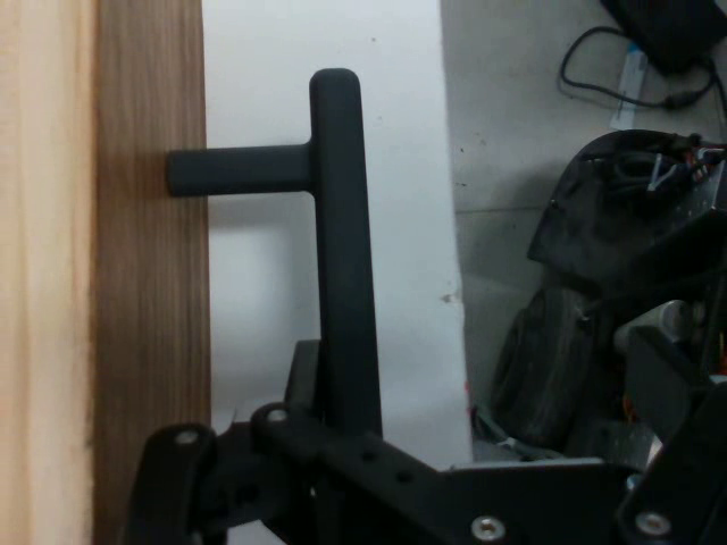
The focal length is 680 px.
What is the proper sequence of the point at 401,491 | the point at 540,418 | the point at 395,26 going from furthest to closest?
the point at 540,418 > the point at 395,26 > the point at 401,491

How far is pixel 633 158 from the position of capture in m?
0.678

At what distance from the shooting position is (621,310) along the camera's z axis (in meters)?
0.668

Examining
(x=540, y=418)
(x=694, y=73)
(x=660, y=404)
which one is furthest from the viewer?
(x=694, y=73)

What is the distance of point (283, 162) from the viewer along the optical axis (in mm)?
186

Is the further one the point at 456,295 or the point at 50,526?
the point at 456,295

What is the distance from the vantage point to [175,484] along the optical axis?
11.2 centimetres

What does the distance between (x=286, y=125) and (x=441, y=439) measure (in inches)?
5.14

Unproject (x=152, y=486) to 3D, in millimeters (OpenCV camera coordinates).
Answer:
(-34, 35, 112)

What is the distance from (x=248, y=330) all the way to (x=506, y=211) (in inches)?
23.99

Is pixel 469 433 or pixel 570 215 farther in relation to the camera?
pixel 570 215

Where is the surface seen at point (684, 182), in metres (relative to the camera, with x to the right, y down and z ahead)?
(0.301, -0.084, 0.652)

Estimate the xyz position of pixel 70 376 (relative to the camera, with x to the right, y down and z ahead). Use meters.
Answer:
(-0.048, 0.017, 0.113)

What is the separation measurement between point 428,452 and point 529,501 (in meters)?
0.133

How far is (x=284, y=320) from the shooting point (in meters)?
0.249

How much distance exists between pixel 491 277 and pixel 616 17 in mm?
370

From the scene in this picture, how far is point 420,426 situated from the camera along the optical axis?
0.794 feet

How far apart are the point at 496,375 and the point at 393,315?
545 millimetres

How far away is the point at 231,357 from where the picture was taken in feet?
0.809

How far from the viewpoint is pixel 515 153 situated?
2.715ft

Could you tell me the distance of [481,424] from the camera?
73.1 centimetres
